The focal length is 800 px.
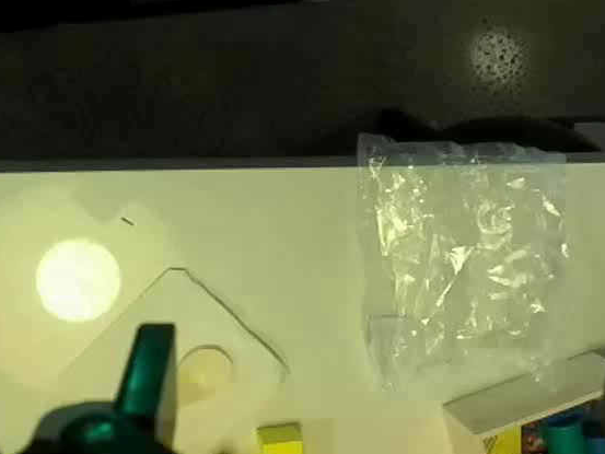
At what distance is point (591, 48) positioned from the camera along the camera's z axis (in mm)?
1515

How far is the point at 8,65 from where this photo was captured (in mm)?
1287

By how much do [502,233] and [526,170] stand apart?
0.05 m

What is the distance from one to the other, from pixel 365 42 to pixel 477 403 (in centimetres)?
92.1

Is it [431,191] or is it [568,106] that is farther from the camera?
[568,106]

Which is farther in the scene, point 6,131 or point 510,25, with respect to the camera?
point 510,25

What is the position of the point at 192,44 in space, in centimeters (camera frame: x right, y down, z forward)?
(-18.6, -30.5, 135.2)

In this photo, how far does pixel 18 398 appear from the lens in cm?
54.5

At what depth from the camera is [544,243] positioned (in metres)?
0.62

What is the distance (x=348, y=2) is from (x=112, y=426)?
1.36m

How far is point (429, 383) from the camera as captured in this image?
619mm

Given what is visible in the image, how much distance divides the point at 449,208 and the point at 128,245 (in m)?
0.23

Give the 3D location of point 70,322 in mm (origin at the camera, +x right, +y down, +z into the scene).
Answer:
(-162, 66, 546)

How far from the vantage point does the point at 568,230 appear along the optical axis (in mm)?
622

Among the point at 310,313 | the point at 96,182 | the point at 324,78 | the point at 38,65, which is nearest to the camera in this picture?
the point at 96,182

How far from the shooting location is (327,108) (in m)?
1.42

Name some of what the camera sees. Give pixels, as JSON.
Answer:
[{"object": "clear plastic bag", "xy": [463, 259]}]

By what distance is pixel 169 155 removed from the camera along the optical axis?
53.77 inches
